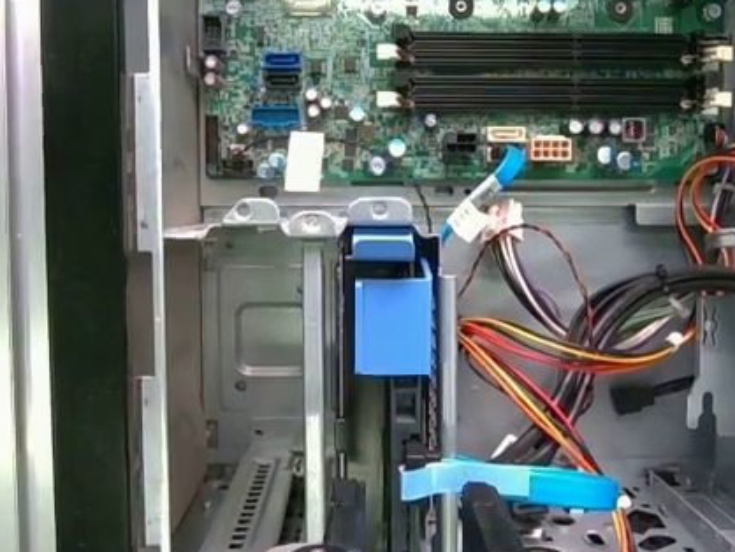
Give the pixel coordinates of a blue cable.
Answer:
[505, 484]

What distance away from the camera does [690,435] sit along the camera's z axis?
35.3 cm

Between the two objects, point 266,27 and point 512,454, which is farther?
point 266,27

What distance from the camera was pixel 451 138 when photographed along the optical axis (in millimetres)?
311

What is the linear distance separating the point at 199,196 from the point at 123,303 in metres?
0.161

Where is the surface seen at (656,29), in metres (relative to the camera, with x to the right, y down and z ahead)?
(0.136, -0.116, 0.318)

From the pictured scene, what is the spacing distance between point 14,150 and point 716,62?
1.109 ft

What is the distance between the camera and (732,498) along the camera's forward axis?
1.082ft

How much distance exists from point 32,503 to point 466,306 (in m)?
0.240

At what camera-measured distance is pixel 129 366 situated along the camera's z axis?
0.569 ft

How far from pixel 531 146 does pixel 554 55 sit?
0.144 ft

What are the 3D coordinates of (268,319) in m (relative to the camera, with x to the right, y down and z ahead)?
(-0.049, 0.021, 0.343)

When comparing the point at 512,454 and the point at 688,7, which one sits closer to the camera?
the point at 512,454

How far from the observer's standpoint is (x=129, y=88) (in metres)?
0.169

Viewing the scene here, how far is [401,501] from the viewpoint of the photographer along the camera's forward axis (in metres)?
0.197

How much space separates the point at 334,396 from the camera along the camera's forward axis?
0.196 m

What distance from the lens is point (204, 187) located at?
325 millimetres

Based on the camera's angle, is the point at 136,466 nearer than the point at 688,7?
Yes
